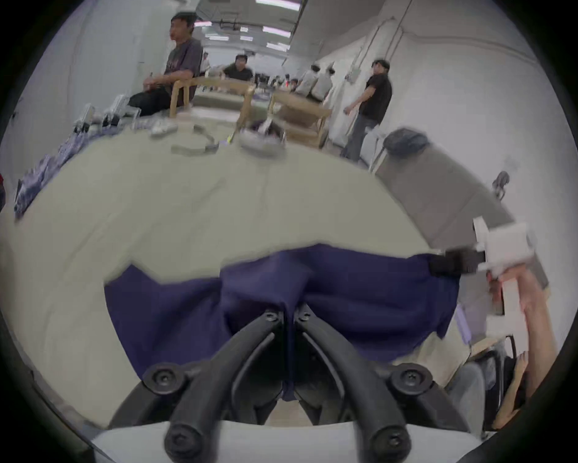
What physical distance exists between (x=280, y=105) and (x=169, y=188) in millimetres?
1463

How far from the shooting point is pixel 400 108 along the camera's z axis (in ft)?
7.336

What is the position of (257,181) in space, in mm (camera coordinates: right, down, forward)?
(-86, -137, 465)

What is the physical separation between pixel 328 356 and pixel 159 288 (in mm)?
211

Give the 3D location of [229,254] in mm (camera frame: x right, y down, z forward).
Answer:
(-100, 38, 281)

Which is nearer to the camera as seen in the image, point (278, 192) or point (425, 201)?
point (278, 192)

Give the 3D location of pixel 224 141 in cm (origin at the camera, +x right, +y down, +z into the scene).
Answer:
(-25.9, -36.2, 61.2)

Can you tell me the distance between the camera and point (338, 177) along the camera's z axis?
2.396ft

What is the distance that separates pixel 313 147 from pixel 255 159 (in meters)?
1.210

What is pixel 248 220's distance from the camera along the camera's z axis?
0.350 meters

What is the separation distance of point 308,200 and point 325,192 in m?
0.111

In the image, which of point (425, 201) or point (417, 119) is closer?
point (425, 201)

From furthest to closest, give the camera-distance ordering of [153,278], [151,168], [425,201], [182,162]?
[425,201] → [182,162] → [151,168] → [153,278]

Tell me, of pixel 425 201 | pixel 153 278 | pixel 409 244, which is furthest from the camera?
pixel 425 201

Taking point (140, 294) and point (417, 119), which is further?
point (417, 119)

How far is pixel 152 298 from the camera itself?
0.159m

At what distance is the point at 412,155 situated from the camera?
0.738m

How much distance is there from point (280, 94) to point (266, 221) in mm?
1346

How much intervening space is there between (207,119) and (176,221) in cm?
98.7

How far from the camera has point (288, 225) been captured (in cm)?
38.3

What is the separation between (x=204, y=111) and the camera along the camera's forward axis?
1.033m

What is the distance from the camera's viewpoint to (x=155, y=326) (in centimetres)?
13.9

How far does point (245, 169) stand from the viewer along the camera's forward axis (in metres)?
0.493
